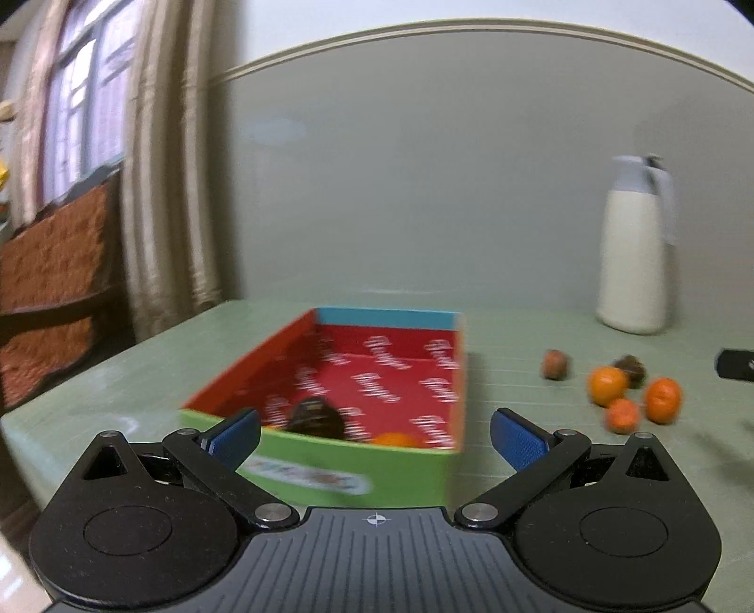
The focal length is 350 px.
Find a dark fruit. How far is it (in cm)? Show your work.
Pixel: (312, 418)
Edge pixels: (292, 413), (344, 420)
Size in pixels = √((344 − 292)² + (420 − 413)²) = 52 px
Real size ≈ 3.4 cm
Distance from the camera = focal length × real size ÷ size in pixels = 350 × 3.4 ÷ 52 = 22.9 cm
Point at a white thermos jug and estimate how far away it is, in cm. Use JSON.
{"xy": [637, 292], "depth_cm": 40.5}
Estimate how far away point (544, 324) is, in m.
0.50
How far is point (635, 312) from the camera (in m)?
0.41
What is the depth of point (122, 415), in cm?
27.3
